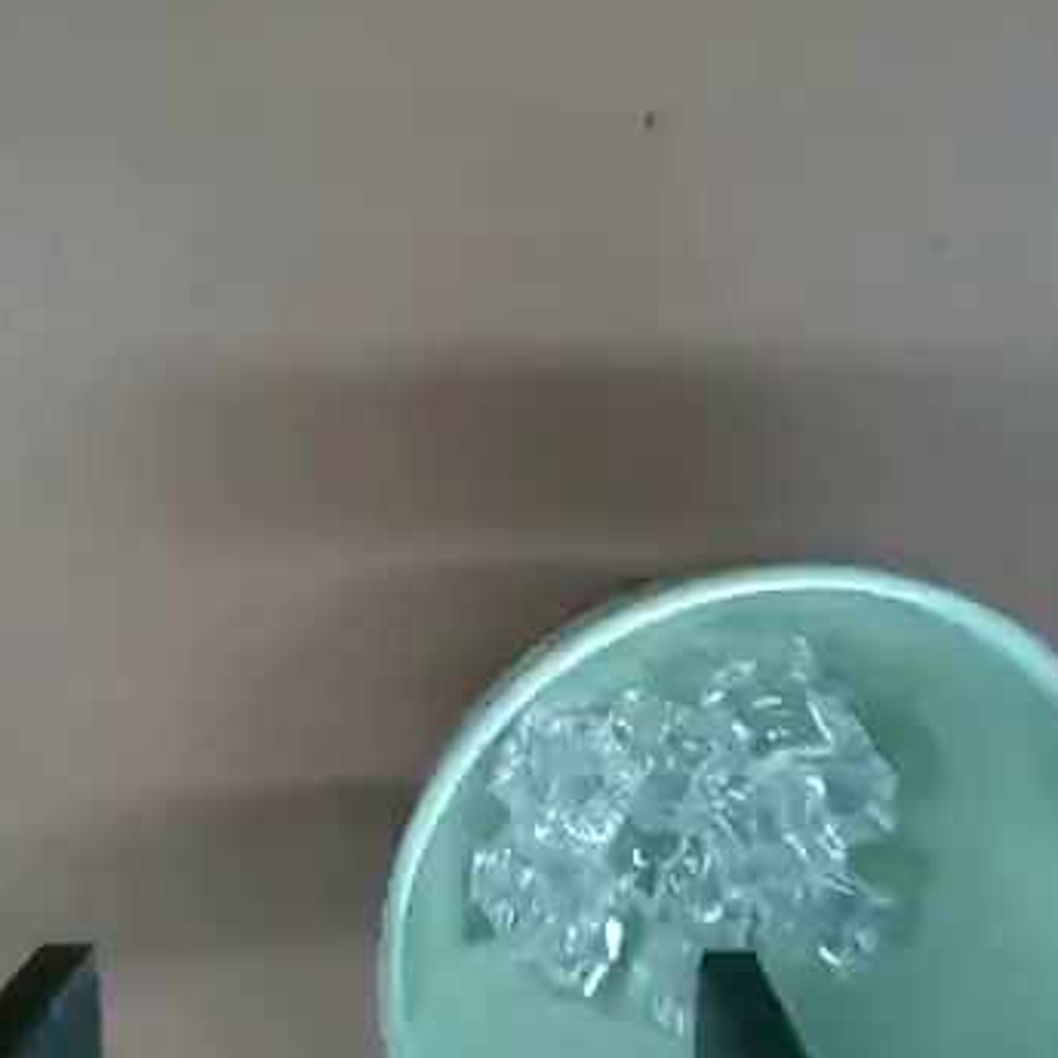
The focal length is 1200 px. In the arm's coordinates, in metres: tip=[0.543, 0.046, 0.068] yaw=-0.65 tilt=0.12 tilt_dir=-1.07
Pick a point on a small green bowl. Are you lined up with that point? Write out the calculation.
Small green bowl: at (1016, 887)
Going straight down, the gripper lands at: (400, 950)
Offset right in the image ~ 0.106 m
Offset up in the image ~ -0.009 m, after correcting for the viewing angle (in raw pixels, the point is above the landing spot)
Image right, in the arm's axes = (cos(yaw), sin(yaw)) = (cos(-0.65), sin(-0.65)) = (0.796, -0.605)
Image up, in the arm's axes = (-sin(yaw), cos(yaw)) = (0.605, 0.796)
Move = offset right * image right + offset up * image up = 0.106 * (0.796, -0.605) + (-0.009) * (0.605, 0.796) = (0.079, -0.071) m
Goal = tip + move = (0.543, 0.046) + (0.079, -0.071) = (0.622, -0.025) m
Distance to move = sqrt(0.079**2 + (-0.071)**2) = 0.106 m
Lined up (within 0.02 m)? 0.106 >= 0.02, so no
